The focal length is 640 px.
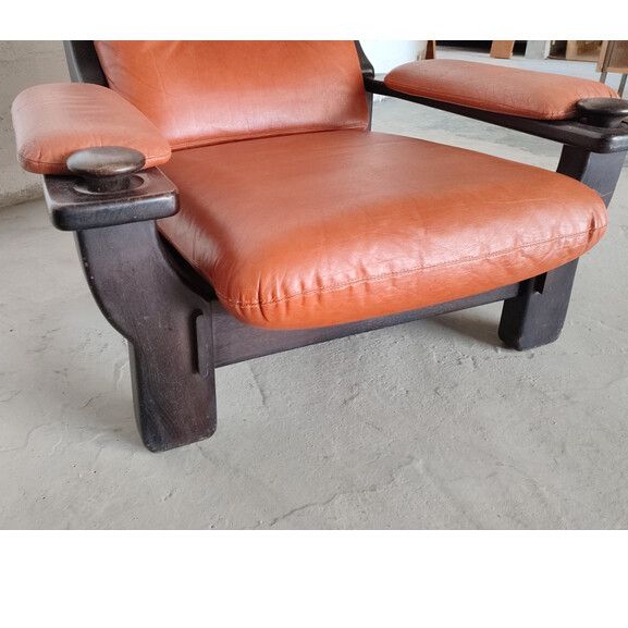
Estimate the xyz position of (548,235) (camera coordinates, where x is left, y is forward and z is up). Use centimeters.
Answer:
(-42, 118, 14)

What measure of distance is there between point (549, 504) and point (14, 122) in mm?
1178

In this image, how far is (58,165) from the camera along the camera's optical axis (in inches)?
35.9

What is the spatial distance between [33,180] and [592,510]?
2293mm

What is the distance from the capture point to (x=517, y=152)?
331cm

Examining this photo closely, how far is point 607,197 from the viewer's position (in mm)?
1421

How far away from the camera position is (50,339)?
1.57m

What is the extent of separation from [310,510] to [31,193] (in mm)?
1979

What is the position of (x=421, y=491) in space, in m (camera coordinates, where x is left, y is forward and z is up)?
(-0.19, 1.18, -0.32)

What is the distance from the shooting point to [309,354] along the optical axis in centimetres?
155

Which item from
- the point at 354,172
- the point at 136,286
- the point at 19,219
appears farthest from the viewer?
the point at 19,219

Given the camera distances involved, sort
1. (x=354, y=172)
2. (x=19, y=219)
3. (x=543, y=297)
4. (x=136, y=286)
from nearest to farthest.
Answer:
(x=136, y=286), (x=354, y=172), (x=543, y=297), (x=19, y=219)

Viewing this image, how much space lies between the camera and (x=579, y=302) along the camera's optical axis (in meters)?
1.85

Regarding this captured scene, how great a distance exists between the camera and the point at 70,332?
5.26ft

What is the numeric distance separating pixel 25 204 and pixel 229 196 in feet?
5.52

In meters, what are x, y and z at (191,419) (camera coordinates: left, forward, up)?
(0.23, 1.23, -0.20)

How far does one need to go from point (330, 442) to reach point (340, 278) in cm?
42

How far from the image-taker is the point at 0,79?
2.24 meters

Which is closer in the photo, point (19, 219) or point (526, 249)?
point (526, 249)

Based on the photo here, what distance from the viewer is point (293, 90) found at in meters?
1.68

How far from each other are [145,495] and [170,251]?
437mm

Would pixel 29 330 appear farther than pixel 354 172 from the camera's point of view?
Yes
